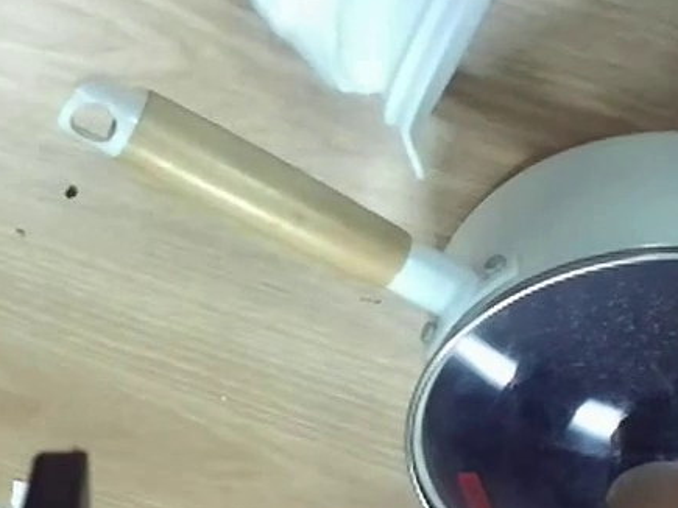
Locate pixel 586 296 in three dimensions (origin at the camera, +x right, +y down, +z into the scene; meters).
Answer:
(0.077, 0.014, 0.373)

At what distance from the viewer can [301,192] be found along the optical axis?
14.83 inches

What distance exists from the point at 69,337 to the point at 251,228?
7.09 inches

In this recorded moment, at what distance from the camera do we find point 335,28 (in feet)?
1.209

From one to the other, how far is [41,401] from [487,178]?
9.63 inches

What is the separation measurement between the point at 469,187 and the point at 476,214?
0.016 metres

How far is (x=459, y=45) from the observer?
0.374m

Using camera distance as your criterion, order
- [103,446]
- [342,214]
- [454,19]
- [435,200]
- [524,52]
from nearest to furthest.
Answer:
[454,19], [342,214], [524,52], [435,200], [103,446]

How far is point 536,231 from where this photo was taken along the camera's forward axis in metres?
0.396

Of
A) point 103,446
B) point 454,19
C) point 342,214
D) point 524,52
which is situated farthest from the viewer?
point 103,446

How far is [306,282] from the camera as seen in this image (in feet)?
1.610

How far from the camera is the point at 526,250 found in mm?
389

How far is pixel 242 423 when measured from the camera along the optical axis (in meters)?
0.540

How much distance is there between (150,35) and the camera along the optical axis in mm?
435

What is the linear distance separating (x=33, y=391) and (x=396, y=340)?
182 mm

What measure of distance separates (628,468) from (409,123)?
136 mm

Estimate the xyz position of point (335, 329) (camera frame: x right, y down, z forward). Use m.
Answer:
(-0.002, 0.033, 0.503)

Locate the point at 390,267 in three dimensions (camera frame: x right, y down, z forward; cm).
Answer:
(1.6, 0.5, 38.6)

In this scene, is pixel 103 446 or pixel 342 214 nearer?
pixel 342 214

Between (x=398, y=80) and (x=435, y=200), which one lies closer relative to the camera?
(x=398, y=80)

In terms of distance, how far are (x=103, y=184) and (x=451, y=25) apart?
18.4cm

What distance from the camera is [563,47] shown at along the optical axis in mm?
422
